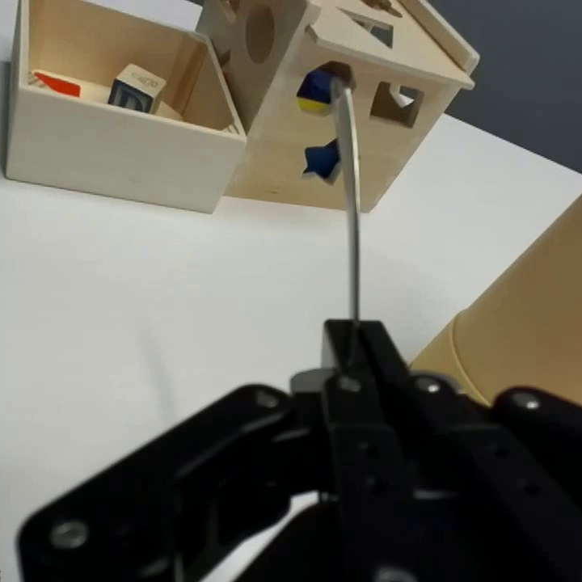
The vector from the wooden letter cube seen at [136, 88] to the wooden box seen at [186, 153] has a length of 84 millimetres.
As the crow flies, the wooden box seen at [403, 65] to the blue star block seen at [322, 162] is 92 millimetres.
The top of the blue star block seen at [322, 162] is 50 millimetres above the table.
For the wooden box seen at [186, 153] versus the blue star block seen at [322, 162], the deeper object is the blue star block.
